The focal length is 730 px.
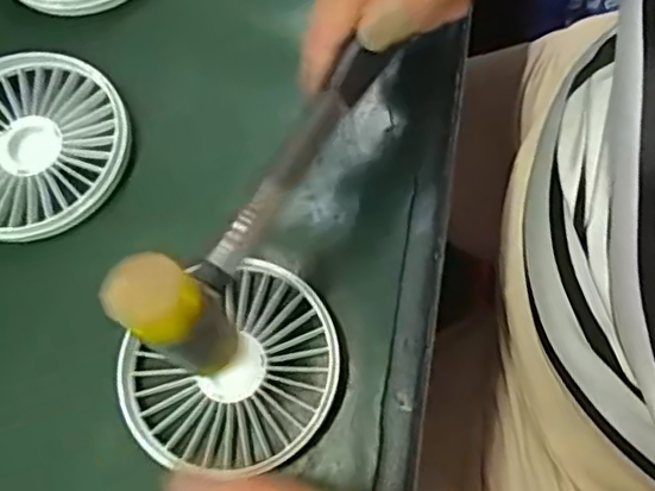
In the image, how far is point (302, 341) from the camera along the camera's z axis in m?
0.313

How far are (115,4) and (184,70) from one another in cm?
5.1

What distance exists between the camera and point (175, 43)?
36.3 centimetres

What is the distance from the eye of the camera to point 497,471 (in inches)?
17.85

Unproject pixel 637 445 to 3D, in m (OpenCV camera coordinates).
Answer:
(0.153, 0.099, 0.343)

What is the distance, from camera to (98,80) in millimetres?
359

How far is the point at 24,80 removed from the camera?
0.372 m

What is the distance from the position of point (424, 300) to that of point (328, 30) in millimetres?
119

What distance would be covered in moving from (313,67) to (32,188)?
14.6 centimetres

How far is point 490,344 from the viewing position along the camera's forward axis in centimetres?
53.7

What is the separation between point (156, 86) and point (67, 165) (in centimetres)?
5.3

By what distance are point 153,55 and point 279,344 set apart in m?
0.151

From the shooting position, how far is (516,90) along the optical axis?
51.8 cm

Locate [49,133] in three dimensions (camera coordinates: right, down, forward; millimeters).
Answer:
(-123, -50, 357)

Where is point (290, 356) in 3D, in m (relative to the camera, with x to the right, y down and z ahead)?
(-0.014, 0.046, 0.311)

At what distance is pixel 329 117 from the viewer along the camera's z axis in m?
0.274

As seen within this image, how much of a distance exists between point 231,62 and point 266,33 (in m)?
0.023

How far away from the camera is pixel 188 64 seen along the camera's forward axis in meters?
0.358
